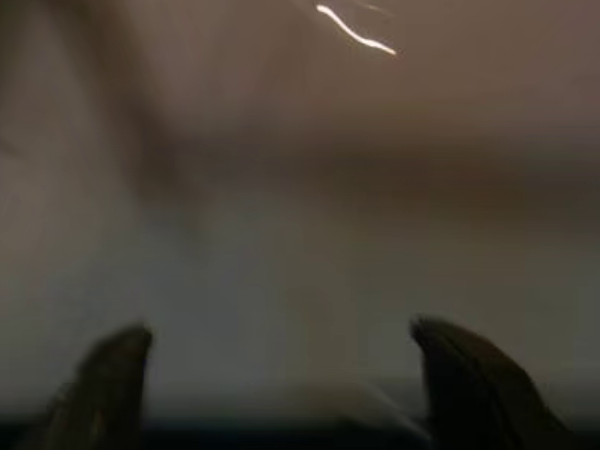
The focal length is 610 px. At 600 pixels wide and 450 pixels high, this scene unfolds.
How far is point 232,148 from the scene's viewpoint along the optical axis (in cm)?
86.2

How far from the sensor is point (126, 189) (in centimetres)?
90.8

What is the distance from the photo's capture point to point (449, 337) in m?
0.099

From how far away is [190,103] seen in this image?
84.9cm

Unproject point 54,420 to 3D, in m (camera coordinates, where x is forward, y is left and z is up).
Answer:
(0.074, 0.031, -0.025)

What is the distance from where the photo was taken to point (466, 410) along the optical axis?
0.292ft

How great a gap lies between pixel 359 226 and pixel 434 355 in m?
0.744

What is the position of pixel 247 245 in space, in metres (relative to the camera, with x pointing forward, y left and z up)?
(0.834, 0.072, -0.029)

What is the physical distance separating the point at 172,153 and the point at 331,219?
9.78 inches

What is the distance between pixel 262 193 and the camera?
2.848 feet

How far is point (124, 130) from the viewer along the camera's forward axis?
87.8 centimetres

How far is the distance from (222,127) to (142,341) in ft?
2.544

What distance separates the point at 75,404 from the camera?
3.03 inches

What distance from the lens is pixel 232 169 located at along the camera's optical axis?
0.872m

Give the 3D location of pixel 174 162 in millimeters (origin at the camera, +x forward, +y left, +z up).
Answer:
(882, 183, 92)
